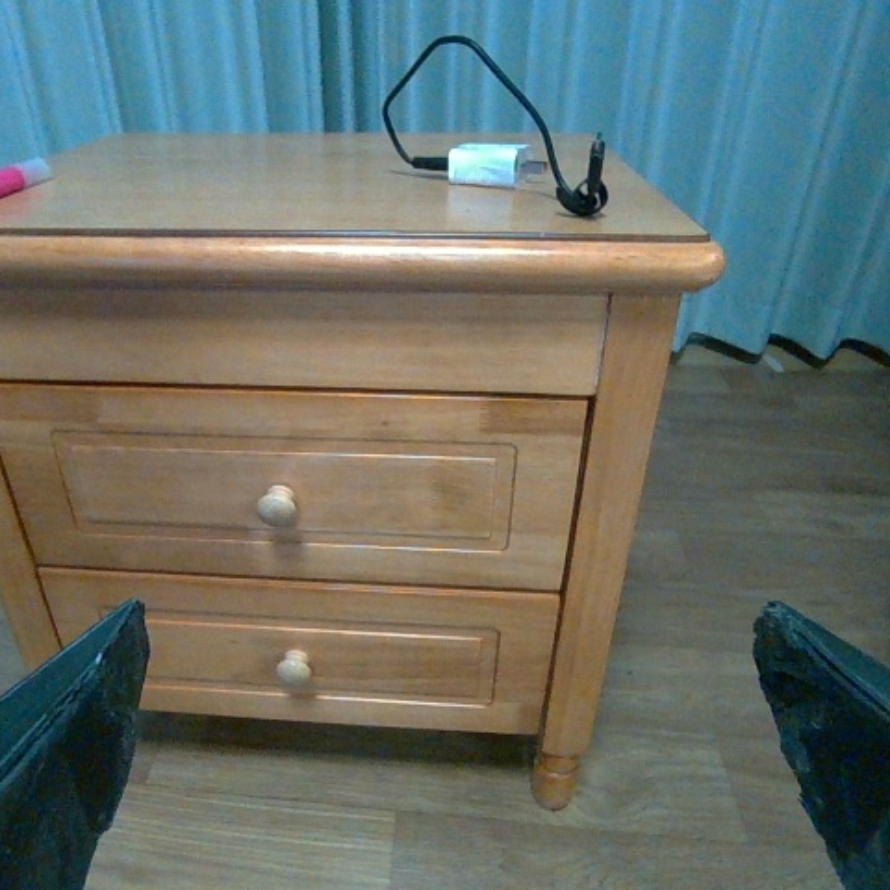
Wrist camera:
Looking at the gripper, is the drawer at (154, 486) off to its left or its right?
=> Left, I think.
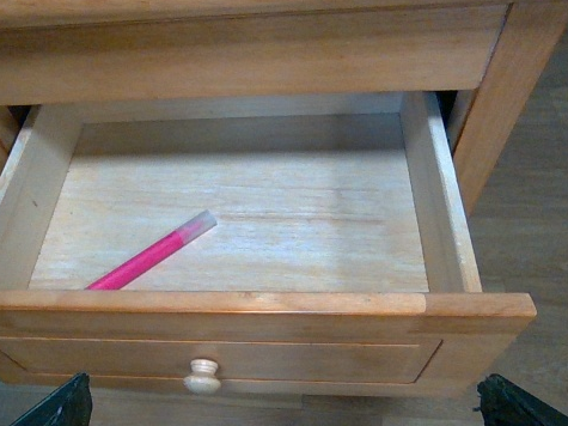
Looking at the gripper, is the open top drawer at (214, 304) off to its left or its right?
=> Left, I think.
